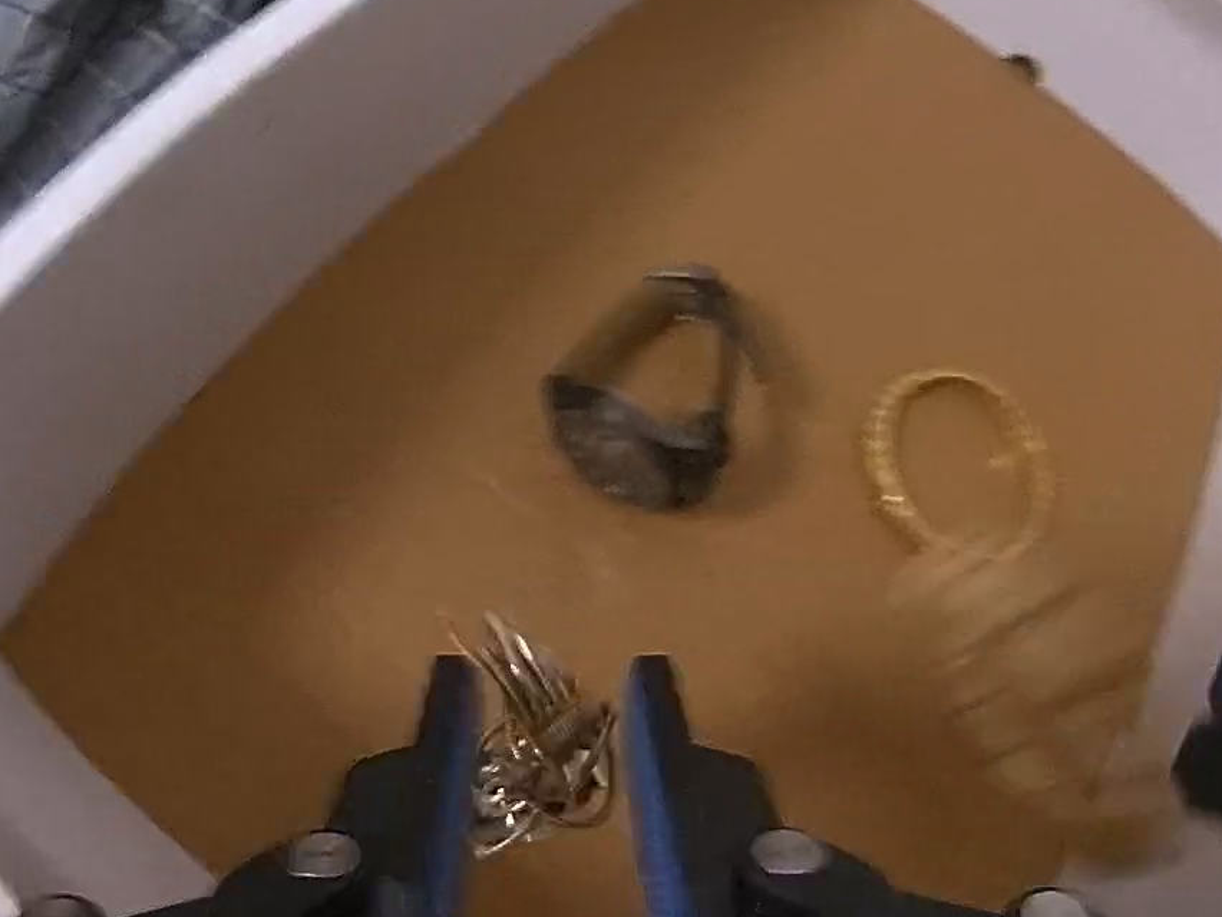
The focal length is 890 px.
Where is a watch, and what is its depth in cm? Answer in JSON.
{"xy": [659, 462], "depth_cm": 22.0}
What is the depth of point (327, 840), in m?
0.08
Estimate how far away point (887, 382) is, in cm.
27.2
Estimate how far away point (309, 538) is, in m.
0.23
